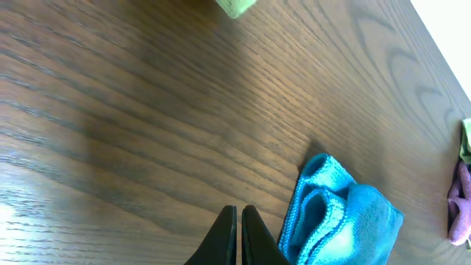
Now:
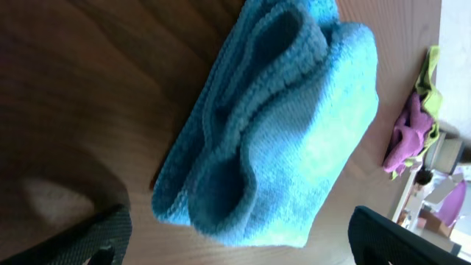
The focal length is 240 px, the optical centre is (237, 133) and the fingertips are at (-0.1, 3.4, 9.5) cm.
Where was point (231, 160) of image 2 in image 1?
out of view
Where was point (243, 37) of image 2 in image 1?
[299, 203]
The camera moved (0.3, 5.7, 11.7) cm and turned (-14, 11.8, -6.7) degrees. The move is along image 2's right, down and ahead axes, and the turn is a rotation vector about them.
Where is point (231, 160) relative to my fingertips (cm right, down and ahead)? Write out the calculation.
Match in image 1: out of view, so can't triangulate
Depth by eye ≈ 9.7 cm
Right of the camera = (x - centre x) · depth / focal length = (231 - 237) · 9.7 / 240 = -0.2 cm
Down from the camera = (y - centre y) · depth / focal length = (160 - 133) · 9.7 / 240 = 1.1 cm
Offset = (right, down, depth) - fingertips = (-0.2, 1.1, 9.7) - (-0.1, 3.4, 9.5) = (-0.1, -2.3, 0.2) cm
Is that point where the fingertips would close? no
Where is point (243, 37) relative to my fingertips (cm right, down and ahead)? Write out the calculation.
Match in image 1: (299, 203)
Lens distortion: small
Corrected for the turn = (299, 203) rotated by (14, -11.8, 6.7) degrees = (242, 145)
Parallax in y = 145 - 37 = 108 px
Pixels from centre = 145 - 133 = 12 px
Depth = (focal length · move down - pixels from centre · move ahead) / parallax = (240 · 5.7 - 12 · 11.7) / 108 = (1368 - 140.4) / 108 = 1227.6 / 108 = 11.4 cm
Right of the camera = (x - centre x) · depth / focal length = (243 - 237) · 11.4 / 240 = 0.3 cm
Down from the camera = (y - centre y) · depth / focal length = (37 - 133) · 11.4 / 240 = -4.6 cm
Offset = (right, down, depth) - fingertips = (0.3, -4.6, 11.4) - (-0.1, 3.4, 9.5) = (0.4, -8.0, 1.9) cm
Is that point where the fingertips would close? no
